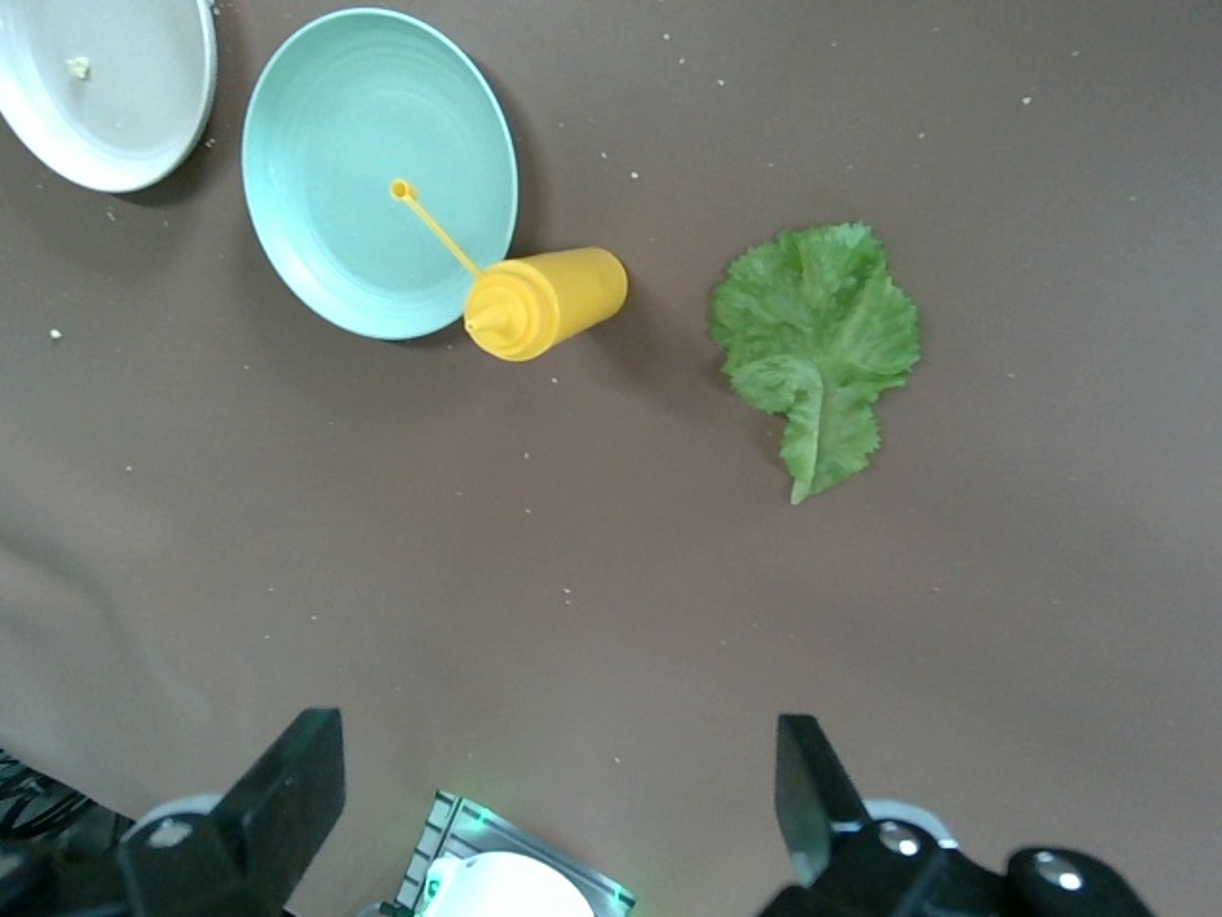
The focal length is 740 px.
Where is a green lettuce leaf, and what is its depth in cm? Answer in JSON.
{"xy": [816, 342], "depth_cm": 44.6}
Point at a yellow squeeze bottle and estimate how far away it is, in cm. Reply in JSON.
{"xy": [552, 302], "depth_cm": 34.9}
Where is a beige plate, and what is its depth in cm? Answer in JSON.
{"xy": [132, 115], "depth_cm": 52.3}
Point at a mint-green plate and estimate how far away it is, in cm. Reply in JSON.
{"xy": [323, 249], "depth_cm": 51.6}
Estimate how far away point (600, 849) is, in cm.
62.7
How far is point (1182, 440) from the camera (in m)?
0.415
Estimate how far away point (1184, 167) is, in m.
0.377
